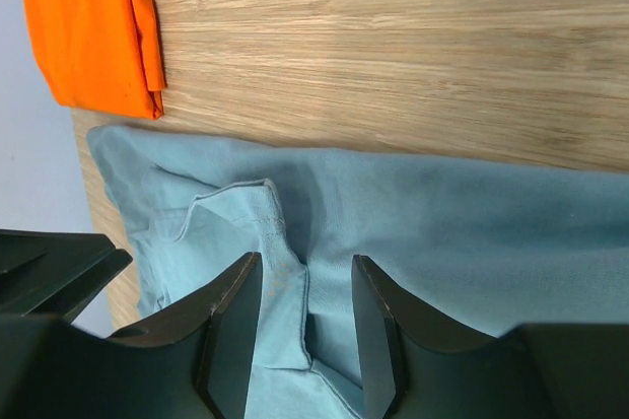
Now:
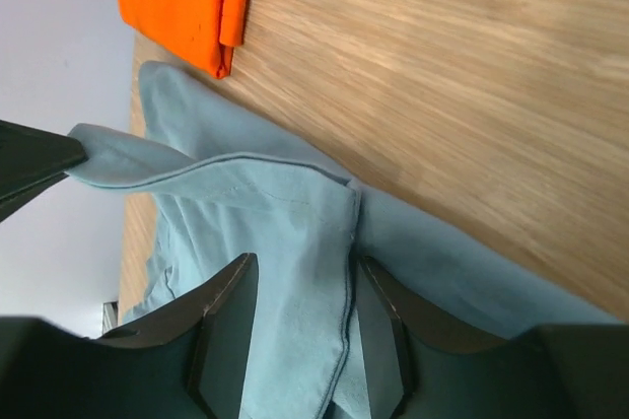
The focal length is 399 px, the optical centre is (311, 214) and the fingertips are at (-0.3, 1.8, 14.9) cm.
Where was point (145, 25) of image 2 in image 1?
[81, 100]
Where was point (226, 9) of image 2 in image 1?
[147, 64]
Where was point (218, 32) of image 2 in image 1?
[145, 83]
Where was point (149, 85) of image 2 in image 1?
[98, 146]
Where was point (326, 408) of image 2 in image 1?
[305, 318]
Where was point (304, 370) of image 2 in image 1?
[282, 314]
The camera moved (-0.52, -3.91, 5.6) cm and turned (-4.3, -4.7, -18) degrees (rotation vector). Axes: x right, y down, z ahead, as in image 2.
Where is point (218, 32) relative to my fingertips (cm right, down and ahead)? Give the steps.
Match in image 1: (145, 83)
Lens distortion: small
With the camera's turn undone = (145, 83) rotated by (4.3, 4.7, 18) degrees = (230, 13)
Shift in y = 13 - 32 = -19 px
Pixels from centre = 13 - 214 = -201 px
Depth = (focal length × move down - pixels from centre × move ahead) / shift = (399 × (-3.91) - (-201) × 5.6) / (-19) = (-1560.09 - (-1125.6)) / (-19) = -434.49 / (-19) = 22.9 cm
Right of the camera = (x - centre x) × depth / focal length = (218 - 311) × 22.9 / 399 = -5.3 cm
Down from the camera = (y - centre y) × depth / focal length = (32 - 214) × 22.9 / 399 = -10.4 cm
From the fingertips = (right, down, depth) - fingertips = (-5.3, -10.4, 22.9) - (-0.3, 1.8, 14.9) = (-5.0, -12.2, 8.0) cm
Would closing now pinch that exact spot? no
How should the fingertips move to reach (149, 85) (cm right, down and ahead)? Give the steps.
Match in image 1: (98, 146)
Lens distortion: small
With the camera's turn undone = (98, 146) rotated by (4.3, 4.7, 18) degrees = (169, 61)
Shift in y = 61 - 85 = -24 px
Pixels from centre = 61 - 214 = -153 px
Depth = (focal length × move down - pixels from centre × move ahead) / shift = (399 × (-3.91) - (-153) × 5.6) / (-24) = (-1560.09 - (-856.8)) / (-24) = -703.29 / (-24) = 29.3 cm
Right of the camera ≈ -12.0 cm
Down from the camera ≈ -9.6 cm
From the fingertips = (right, down, depth) - fingertips = (-12.0, -9.6, 29.3) - (-0.3, 1.8, 14.9) = (-11.7, -11.4, 14.4) cm
Would closing now pinch that exact spot? no
